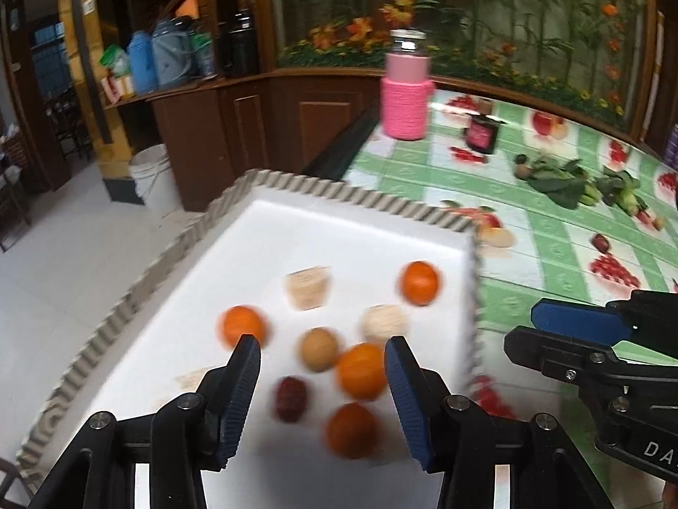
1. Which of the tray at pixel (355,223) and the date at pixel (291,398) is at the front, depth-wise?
The date.
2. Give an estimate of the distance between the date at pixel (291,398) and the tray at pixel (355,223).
17.9 centimeters.
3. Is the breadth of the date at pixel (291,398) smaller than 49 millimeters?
Yes.
